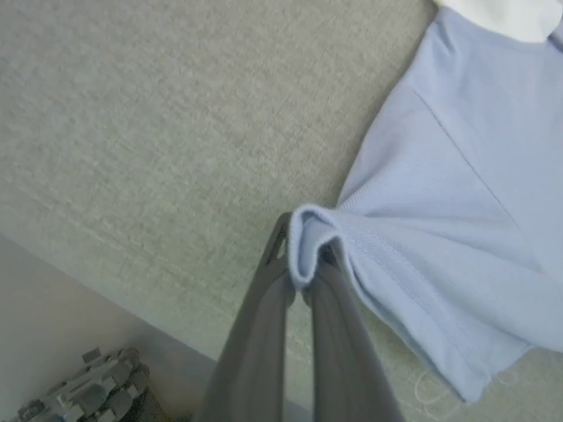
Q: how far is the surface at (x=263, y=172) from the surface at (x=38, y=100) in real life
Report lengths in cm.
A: About 9.3 cm apart.
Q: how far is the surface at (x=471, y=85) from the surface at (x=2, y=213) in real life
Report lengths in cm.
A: About 22.9 cm apart.
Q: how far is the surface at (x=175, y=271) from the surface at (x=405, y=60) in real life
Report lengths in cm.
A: About 15.6 cm apart.
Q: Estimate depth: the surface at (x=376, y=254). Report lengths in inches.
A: That's 5.0 in.
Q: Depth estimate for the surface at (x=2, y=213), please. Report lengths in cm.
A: That's 11.1 cm.
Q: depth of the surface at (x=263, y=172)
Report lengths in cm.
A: Depth: 12.7 cm.
